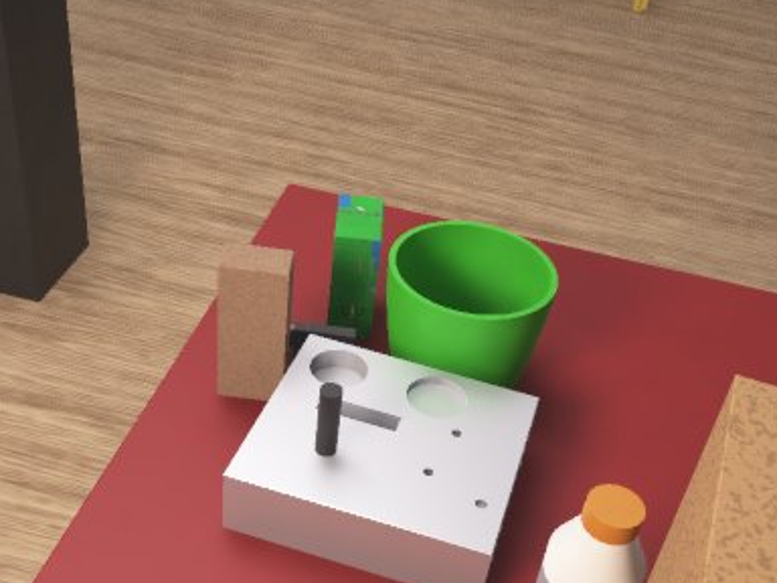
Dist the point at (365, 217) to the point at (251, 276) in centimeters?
13.2
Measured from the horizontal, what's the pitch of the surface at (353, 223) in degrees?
0
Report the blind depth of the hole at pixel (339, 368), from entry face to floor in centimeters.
1.5
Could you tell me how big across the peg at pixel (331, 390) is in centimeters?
1.4
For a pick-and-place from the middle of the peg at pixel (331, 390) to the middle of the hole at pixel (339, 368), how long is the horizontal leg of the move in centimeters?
7.9
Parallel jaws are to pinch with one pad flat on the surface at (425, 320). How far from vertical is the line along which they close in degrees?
87
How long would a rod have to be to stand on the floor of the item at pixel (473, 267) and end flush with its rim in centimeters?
8.7
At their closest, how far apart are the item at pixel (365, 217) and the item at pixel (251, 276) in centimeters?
6.0
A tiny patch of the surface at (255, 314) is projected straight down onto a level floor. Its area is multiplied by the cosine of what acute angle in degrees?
90
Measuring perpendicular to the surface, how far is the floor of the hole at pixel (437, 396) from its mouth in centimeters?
0.6
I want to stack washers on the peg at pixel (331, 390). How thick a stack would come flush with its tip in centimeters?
4.8
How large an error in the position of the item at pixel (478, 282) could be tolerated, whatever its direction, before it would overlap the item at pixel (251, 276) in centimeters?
6.8
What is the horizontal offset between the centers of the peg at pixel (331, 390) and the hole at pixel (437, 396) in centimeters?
9.2
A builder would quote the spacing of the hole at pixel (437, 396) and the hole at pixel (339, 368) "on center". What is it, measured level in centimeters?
6.9
